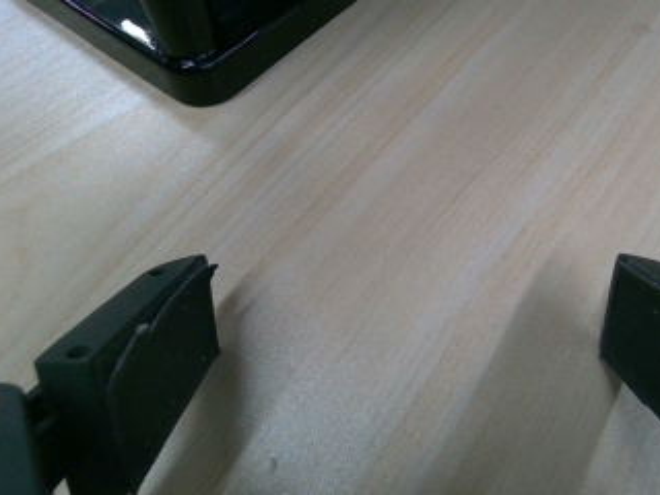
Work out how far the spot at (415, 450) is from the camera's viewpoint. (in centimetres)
About 9.0 cm.
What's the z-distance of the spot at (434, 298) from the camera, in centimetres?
About 10.5 cm from the camera.
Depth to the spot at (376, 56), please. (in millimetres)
About 143 mm.
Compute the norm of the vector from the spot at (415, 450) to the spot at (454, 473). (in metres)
Straight line: 0.009 m.
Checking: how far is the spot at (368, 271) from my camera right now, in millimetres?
Looks like 109 mm.
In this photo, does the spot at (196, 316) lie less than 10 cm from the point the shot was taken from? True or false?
true
